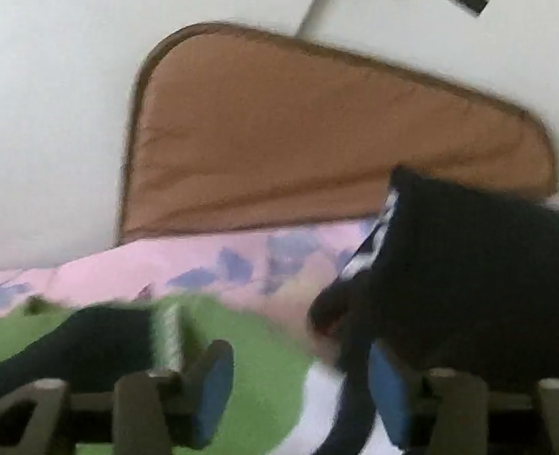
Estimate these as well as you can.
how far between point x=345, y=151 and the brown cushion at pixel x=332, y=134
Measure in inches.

0.7 inches.

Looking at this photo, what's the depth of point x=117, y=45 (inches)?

14.3 inches.

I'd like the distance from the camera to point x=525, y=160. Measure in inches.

15.5 inches.

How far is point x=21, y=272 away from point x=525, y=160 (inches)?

20.2 inches.

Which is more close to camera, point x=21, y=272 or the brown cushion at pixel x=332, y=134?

The brown cushion at pixel x=332, y=134.

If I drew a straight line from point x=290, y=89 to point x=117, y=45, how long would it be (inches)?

5.6 inches.

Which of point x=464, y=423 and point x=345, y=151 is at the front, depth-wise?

Point x=464, y=423.

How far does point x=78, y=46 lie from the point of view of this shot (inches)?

14.3 inches.

